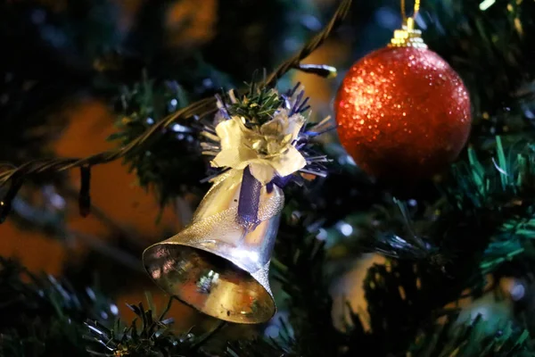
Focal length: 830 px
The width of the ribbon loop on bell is 0.8 centimeters.
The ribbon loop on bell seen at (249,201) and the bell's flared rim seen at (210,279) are 4.3 centimeters apart.
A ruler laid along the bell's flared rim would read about 5.8 centimeters.
